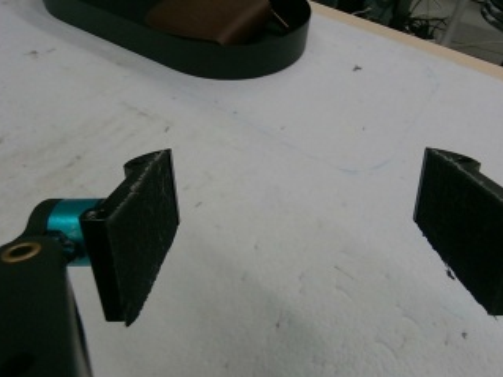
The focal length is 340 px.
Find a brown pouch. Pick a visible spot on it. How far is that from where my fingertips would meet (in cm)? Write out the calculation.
Where the fingertips would meet: pixel (296, 208), depth ≈ 11.2 cm
Brown pouch: pixel (221, 21), depth ≈ 28.7 cm
Forward = object depth − fingertip depth = 28.7 − 11.2 = 17.5 cm
Right of the fingertips ≈ -4.9 cm
Down from the fingertips ≈ -14.7 cm
Straight-line distance = √(forward² + right² + down²) = √(17.5² + (-4.9)² + (-14.7)²) = 23.4 cm
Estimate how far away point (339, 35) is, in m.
0.351
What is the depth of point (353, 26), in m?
0.379
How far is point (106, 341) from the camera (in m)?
0.145
